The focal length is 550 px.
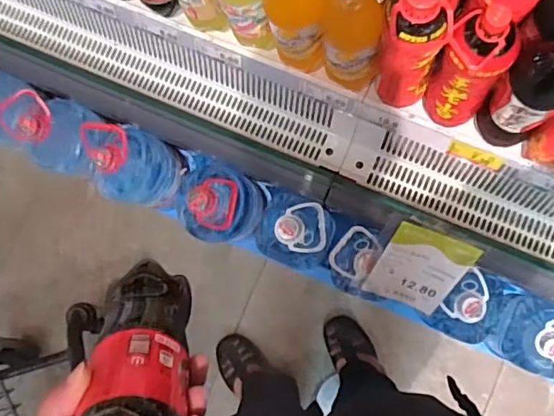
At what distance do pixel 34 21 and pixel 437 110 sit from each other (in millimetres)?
819

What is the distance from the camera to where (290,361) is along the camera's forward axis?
4.029ft

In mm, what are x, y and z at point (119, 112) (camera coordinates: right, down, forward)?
(-329, -202, 1178)

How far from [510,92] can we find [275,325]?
76.5 cm

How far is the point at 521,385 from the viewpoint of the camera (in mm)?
1173

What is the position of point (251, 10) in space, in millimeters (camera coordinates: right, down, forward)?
(-37, -291, 807)

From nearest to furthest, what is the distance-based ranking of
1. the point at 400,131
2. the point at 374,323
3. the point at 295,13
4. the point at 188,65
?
the point at 295,13 → the point at 400,131 → the point at 188,65 → the point at 374,323

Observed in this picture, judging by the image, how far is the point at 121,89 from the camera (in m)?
1.145

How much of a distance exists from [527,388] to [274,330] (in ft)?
1.885

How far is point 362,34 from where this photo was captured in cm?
72.0

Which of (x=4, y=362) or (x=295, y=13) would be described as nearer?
(x=295, y=13)

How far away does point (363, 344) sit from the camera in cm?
122.7

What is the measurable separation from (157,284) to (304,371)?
2.671 ft

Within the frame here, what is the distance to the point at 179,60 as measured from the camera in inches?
40.52

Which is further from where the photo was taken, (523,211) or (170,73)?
(170,73)

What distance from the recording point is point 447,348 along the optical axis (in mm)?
1212

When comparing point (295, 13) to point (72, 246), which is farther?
point (72, 246)

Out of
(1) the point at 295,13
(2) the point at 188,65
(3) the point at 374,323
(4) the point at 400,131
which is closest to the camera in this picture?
(1) the point at 295,13

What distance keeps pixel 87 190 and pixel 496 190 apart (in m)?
0.899

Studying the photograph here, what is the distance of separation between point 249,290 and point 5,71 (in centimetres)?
70.5

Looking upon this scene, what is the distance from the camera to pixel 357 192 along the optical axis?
3.149 ft

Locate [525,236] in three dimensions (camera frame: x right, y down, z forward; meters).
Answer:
(0.463, 0.052, 0.983)

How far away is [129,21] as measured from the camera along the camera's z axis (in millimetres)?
981
